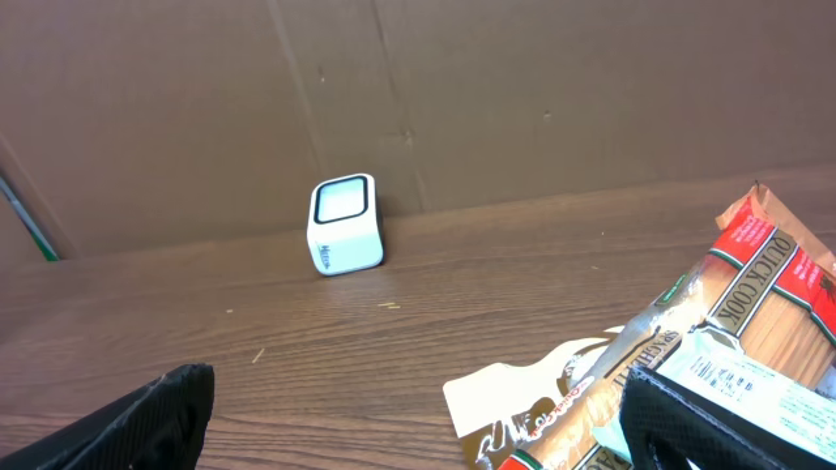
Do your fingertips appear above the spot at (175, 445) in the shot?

yes

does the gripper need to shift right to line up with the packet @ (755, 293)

yes

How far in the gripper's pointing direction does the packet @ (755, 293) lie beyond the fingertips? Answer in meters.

0.132 meters

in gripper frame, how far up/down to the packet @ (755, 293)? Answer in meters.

down 0.059 meters

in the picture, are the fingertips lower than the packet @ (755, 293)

yes

